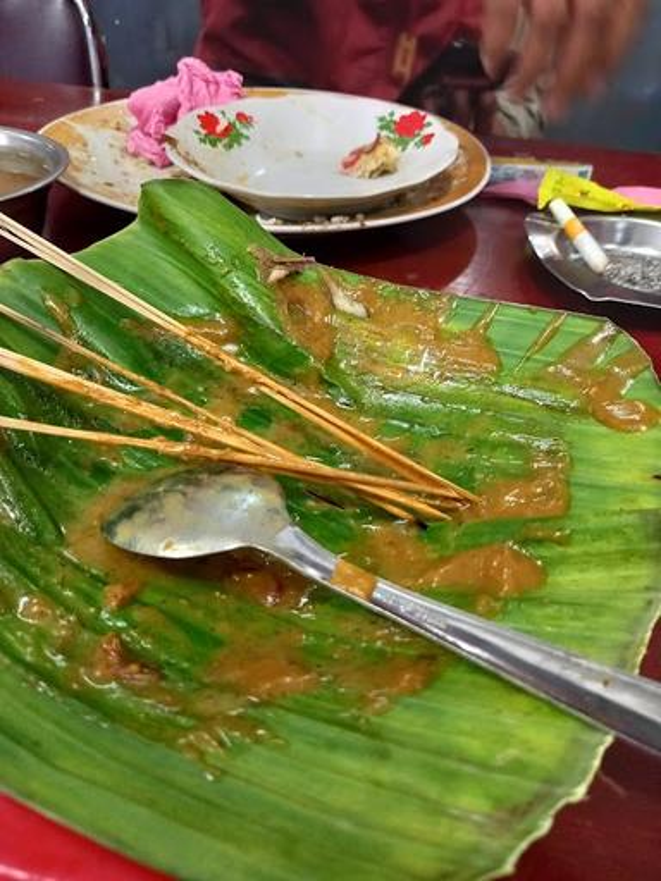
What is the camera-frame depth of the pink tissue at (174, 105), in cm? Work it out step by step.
Opposite edges: (139, 157), (230, 70)
Actual span parallel to the image plane ≈ 8.6 cm
Span in pixels = √((230 - 139)² + (157 - 70)²) = 126 px
Focal length ≈ 800 px
Distance from the camera = focal length × actual span / span in pixels = 800 × 8.6 / 126 = 54.6 cm
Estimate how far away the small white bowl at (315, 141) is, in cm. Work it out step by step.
Opposite edges: (168, 153), (457, 153)
Actual span parallel to the image plane ≈ 18.6 cm
Span in pixels = 457 - 168 = 289 px
Distance from the camera = focal length × actual span / span in pixels = 800 × 18.6 / 289 = 51.5 cm
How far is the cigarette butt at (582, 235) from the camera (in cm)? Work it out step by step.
Opposite edges: (551, 200), (605, 270)
Actual span parallel to the image plane ≈ 5.0 cm
Span in pixels = √((605 - 551)² + (270 - 200)²) = 88 px
Distance from the camera = focal length × actual span / span in pixels = 800 × 5.0 / 88 = 45.5 cm
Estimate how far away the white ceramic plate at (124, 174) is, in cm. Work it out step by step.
Opposite edges: (39, 132), (491, 166)
Actual span parallel to the image plane ≈ 28.7 cm
Span in pixels = √((491 - 39)² + (166 - 132)²) = 453 px
Distance from the camera = focal length × actual span / span in pixels = 800 × 28.7 / 453 = 50.7 cm
